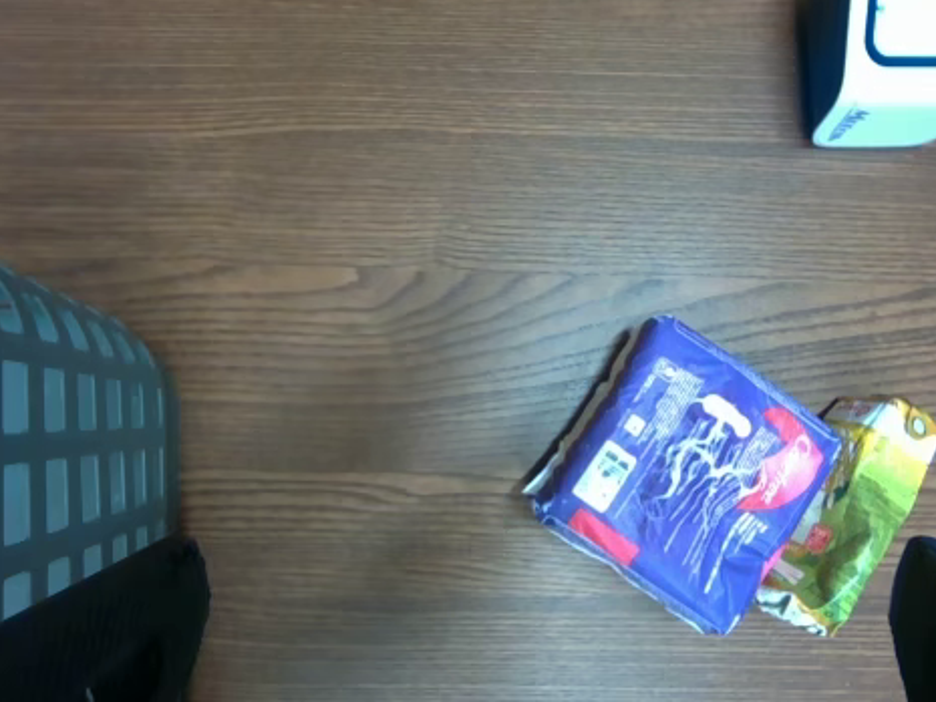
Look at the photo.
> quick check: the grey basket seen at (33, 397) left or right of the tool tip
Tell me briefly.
Left, that's it.
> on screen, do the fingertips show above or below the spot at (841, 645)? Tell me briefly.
The fingertips appear above the spot at (841, 645) in the photo.
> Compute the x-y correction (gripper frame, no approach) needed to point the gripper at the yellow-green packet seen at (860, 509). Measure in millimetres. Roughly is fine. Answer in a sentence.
Move 173 mm right and 163 mm down.
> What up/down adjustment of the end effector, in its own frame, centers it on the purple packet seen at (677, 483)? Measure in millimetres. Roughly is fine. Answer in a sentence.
It's 141 mm down in the gripper's frame.
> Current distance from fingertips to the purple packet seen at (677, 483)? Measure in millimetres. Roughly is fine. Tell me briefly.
Looks like 255 mm.
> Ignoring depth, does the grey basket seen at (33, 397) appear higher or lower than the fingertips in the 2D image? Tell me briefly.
In the 2D image, the grey basket seen at (33, 397) appears higher than the fingertips.
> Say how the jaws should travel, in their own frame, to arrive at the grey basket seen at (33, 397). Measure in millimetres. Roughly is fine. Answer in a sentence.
The gripper should go 180 mm left, 47 mm down and 127 mm forward.
